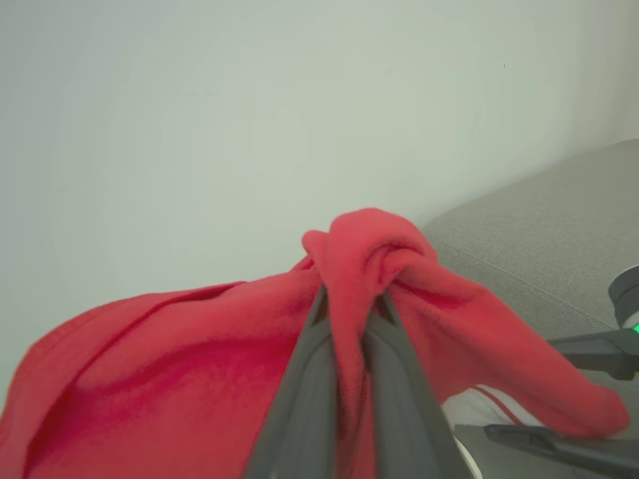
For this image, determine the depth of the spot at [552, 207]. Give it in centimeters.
55.5 cm

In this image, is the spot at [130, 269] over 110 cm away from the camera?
No

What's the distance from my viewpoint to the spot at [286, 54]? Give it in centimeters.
47.3 cm

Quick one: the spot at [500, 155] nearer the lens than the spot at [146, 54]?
No

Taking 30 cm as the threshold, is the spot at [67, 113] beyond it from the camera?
Yes

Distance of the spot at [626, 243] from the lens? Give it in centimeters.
43.1 cm

